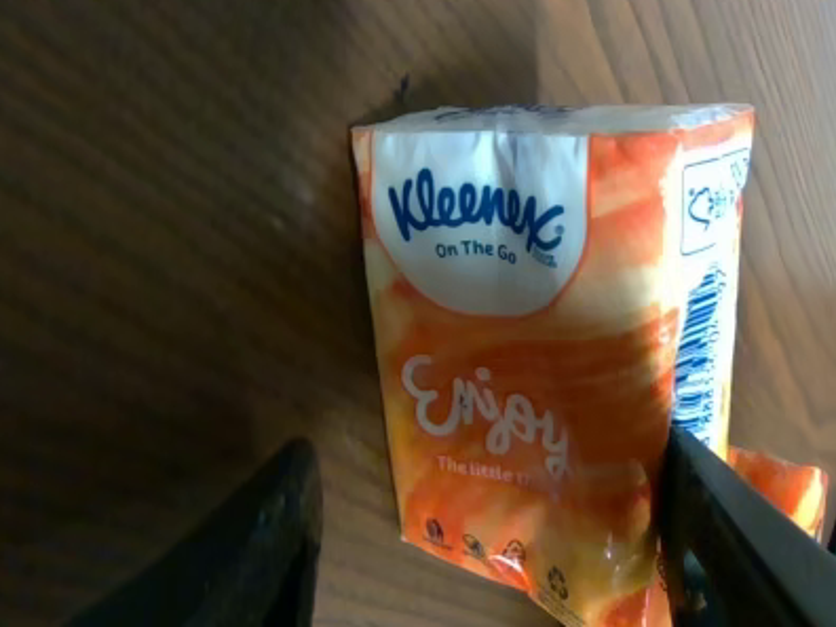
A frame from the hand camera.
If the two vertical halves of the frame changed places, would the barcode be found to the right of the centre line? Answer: no
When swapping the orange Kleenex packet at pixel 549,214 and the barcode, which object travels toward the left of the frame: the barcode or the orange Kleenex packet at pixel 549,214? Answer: the barcode
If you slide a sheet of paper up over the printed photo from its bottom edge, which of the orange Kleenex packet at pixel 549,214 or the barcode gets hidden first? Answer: the barcode
